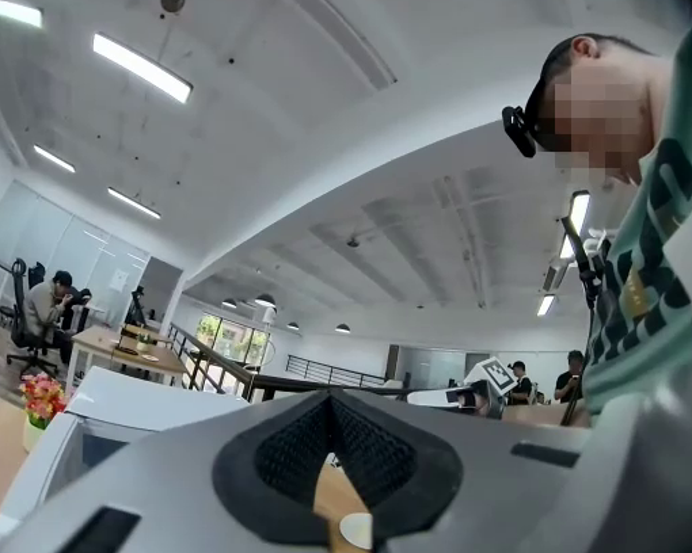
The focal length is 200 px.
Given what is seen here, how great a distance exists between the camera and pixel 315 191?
55.00 inches

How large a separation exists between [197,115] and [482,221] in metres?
4.410

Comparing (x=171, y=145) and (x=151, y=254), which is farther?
(x=151, y=254)

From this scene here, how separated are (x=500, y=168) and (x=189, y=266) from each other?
6.242 meters

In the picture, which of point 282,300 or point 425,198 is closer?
point 425,198

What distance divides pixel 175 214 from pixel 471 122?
5.893 metres

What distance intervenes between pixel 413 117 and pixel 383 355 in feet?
20.447

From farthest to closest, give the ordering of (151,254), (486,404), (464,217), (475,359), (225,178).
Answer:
(475,359)
(151,254)
(225,178)
(464,217)
(486,404)

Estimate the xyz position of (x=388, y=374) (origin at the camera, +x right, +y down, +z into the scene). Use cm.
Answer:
(136.5, 302.6, 594.2)

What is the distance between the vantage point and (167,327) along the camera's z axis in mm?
3719

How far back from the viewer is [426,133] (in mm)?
905

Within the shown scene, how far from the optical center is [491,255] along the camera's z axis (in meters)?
3.522

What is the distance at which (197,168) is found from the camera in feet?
9.673

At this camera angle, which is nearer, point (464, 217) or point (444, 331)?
point (464, 217)

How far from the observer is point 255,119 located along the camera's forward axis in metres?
2.145

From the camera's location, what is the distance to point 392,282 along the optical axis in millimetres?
5879

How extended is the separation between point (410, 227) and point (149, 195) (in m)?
5.965

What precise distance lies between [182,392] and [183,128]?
12.145 ft

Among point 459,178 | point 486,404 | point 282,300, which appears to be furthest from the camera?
point 282,300

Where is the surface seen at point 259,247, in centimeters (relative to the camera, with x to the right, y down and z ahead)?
(-91.2, -32.0, 206.5)

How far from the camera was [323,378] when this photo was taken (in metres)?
6.463

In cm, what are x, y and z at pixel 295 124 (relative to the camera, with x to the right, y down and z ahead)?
(-58.4, -189.5, 217.6)

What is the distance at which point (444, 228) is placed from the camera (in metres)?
3.420
